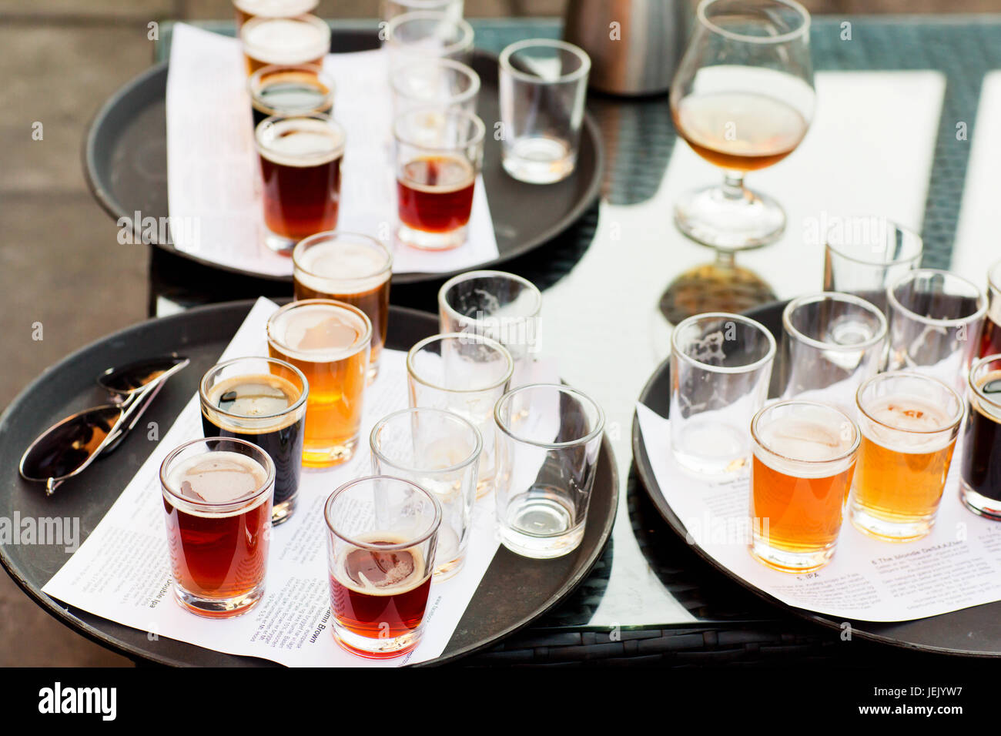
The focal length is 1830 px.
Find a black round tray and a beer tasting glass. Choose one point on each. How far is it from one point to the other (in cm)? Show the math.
Black round tray: at (511, 202), depth ≈ 137.5 cm
Beer tasting glass: at (219, 523), depth ≈ 95.5 cm
Difference across the image ≈ 25.9 cm
Depth difference = 137.5 − 95.5 = 42.0 cm
Straight-line distance = √(difference across the image² + depth difference²) = √(25.9² + 42.0²) = 49.3 cm
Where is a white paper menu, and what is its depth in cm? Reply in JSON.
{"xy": [294, 551], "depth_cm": 102.4}
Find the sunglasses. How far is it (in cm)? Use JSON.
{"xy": [98, 423], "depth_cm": 109.5}
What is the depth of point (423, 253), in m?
1.298
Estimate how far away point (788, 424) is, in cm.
105.0
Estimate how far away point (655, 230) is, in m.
1.355
